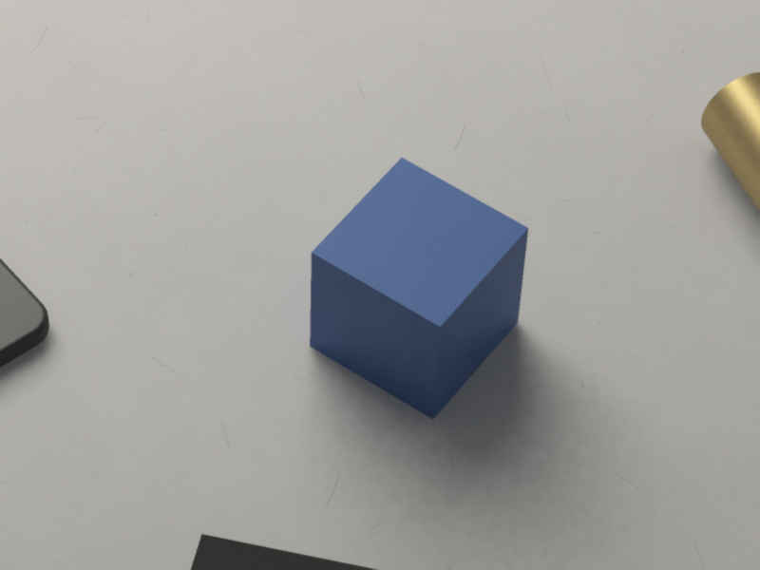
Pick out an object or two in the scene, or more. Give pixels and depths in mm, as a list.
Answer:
- cube [416,287]: 921 mm

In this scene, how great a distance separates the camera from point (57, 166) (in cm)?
101.7

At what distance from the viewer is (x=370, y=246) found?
0.93 meters

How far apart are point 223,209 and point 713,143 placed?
17.9cm

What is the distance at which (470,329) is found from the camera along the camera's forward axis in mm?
939

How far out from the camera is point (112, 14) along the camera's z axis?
1065 mm

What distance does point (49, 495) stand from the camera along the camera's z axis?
929 mm

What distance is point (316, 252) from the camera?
0.93 meters

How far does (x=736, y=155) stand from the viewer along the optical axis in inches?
39.44

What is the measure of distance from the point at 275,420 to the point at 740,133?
0.650 feet

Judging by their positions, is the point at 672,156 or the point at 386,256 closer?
the point at 386,256

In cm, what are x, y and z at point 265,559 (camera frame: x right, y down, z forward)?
(-3.5, 8.4, 85.8)

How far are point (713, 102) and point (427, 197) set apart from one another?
0.421 feet

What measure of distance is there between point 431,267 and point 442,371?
0.118 feet

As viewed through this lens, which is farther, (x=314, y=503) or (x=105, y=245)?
(x=105, y=245)

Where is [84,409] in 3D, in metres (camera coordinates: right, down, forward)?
(-0.100, 0.042, 0.951)

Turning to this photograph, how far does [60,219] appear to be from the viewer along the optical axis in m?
1.00

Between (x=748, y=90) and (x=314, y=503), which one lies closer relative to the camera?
(x=314, y=503)
